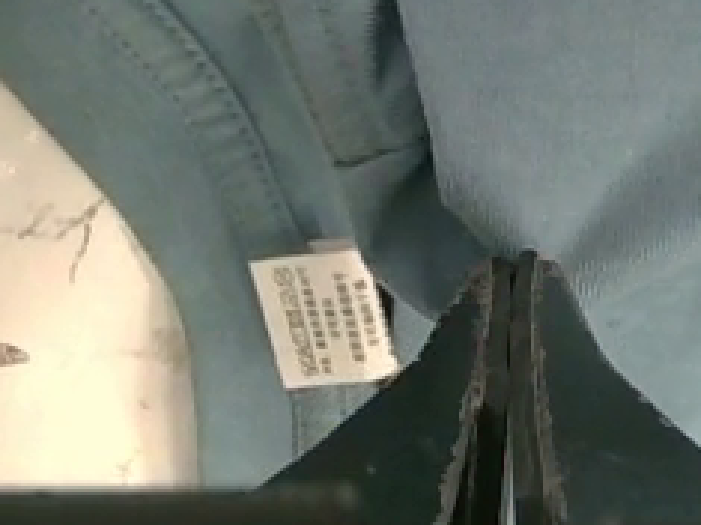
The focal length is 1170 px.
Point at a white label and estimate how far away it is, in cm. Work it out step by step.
Pixel: (317, 296)
Edge pixels: (307, 253), (340, 384)
Apparent size = √((340 - 307)² + (384 - 253)²) = 135 px
True size ≈ 2.3 cm
Distance = focal length × true size / apparent size = 1170 × 2.3 / 135 = 19.9 cm
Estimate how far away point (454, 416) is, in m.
0.093
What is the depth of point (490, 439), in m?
0.092
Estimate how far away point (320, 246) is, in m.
0.202
